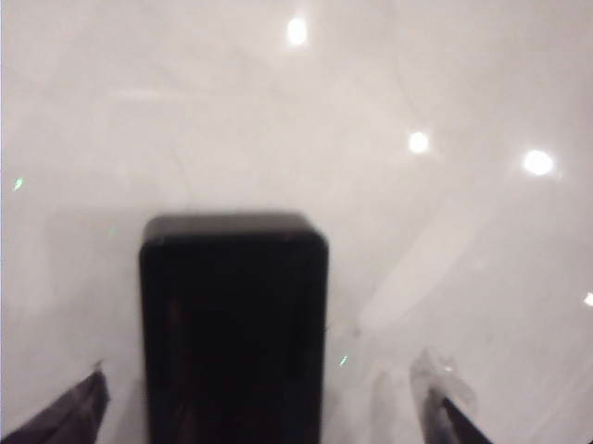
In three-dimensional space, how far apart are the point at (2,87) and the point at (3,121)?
Approximately 1.2 centimetres

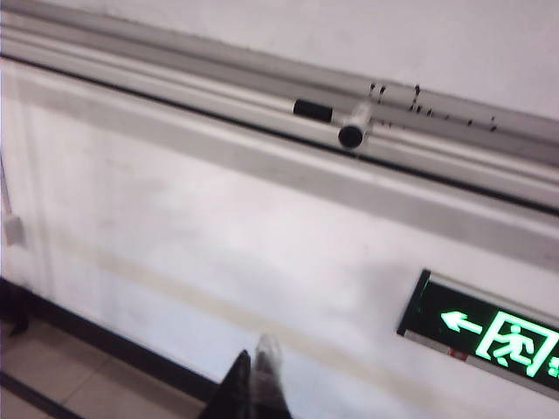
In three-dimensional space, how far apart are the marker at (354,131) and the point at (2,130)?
Approximately 108.7 centimetres

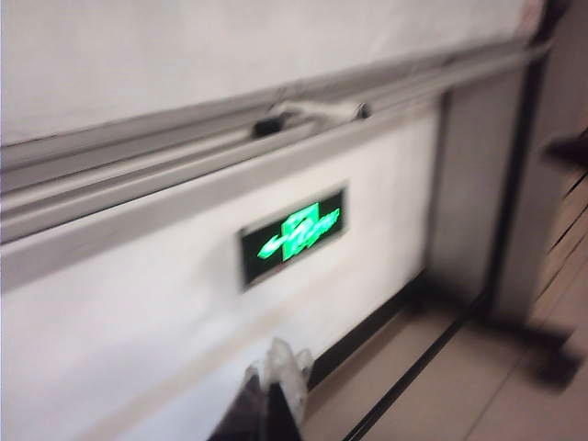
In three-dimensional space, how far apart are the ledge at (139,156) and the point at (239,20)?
Approximately 17.9 centimetres

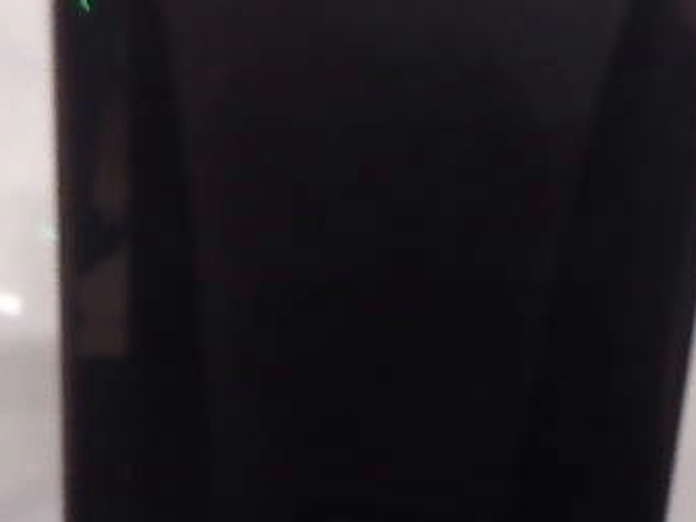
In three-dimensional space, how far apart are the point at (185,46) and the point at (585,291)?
Approximately 3.7 centimetres

